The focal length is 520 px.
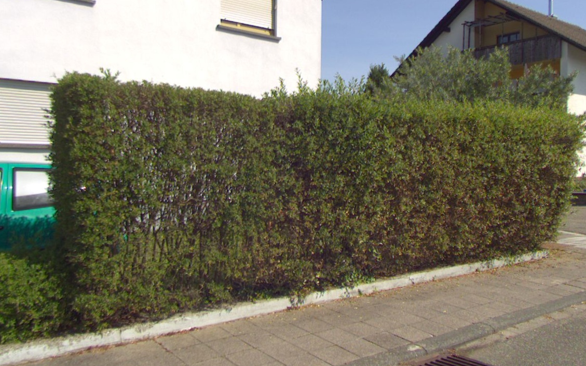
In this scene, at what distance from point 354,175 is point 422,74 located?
5.06m

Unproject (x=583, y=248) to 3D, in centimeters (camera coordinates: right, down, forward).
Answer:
(500, 108, 923)

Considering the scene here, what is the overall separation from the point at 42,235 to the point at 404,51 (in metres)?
7.45

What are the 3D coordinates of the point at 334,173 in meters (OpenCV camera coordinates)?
(0.42, -0.10, 5.39)

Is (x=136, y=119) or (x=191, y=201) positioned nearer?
(x=136, y=119)

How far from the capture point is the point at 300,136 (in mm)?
5026

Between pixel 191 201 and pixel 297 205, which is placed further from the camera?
pixel 297 205

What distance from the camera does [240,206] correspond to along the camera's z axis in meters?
4.69

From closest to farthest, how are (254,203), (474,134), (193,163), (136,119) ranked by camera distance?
(136,119)
(193,163)
(254,203)
(474,134)

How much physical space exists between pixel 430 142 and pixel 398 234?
1.22 meters

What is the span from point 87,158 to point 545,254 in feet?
23.9

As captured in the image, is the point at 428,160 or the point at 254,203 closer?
the point at 254,203

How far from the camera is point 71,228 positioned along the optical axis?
396 centimetres

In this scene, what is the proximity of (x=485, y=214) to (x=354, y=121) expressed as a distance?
10.0 ft

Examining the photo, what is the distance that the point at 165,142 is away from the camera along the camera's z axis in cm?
419

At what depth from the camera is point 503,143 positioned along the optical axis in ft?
23.5

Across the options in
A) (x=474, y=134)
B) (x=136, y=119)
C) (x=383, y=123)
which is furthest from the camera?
(x=474, y=134)

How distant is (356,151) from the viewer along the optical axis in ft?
17.9

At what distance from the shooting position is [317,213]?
5.31 m

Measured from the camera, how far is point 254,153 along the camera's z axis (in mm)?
4710

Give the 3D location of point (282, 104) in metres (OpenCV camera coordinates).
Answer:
(-0.11, -0.73, 4.92)

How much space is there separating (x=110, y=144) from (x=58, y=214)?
31.4 inches

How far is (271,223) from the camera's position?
16.9ft
